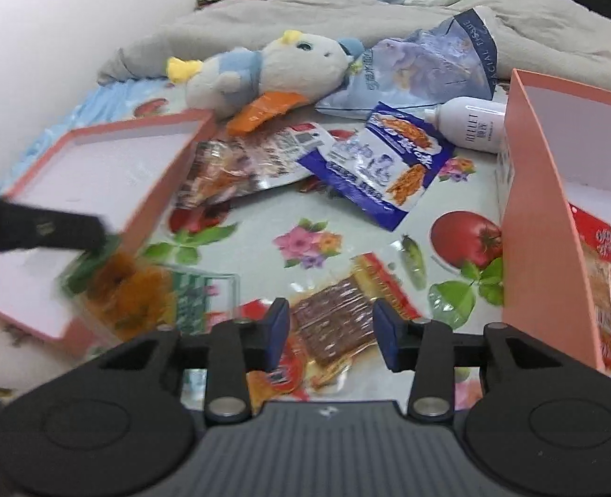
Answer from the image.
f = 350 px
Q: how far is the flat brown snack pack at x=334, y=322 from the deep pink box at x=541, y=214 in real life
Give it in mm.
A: 150 millimeters.
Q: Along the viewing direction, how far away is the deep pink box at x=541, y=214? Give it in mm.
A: 161 millimeters.
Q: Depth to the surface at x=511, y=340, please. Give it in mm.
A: 76 millimeters.
